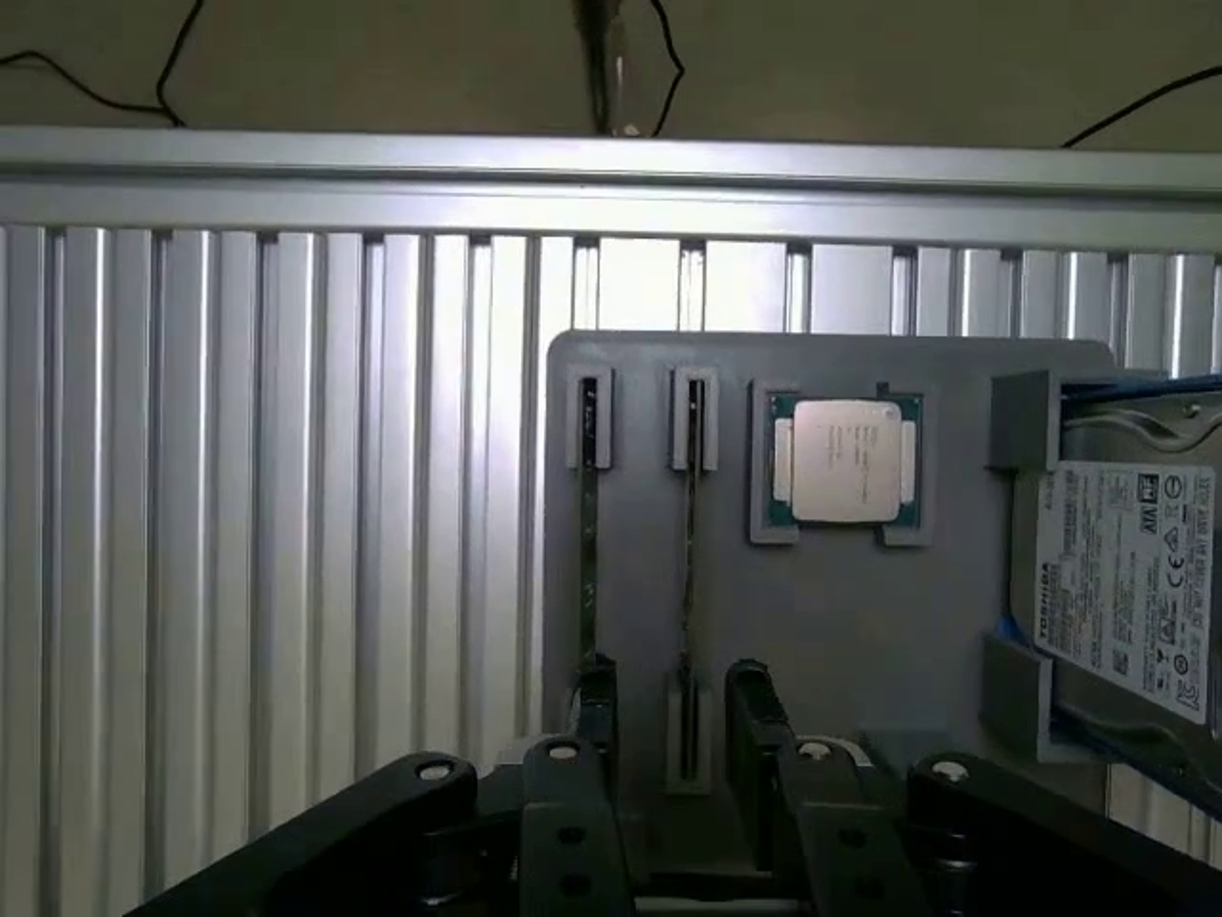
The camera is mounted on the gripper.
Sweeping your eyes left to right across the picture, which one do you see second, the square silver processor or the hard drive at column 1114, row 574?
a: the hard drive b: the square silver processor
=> a
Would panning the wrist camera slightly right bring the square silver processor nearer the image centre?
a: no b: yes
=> b
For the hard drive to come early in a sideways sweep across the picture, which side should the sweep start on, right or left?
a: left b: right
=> b
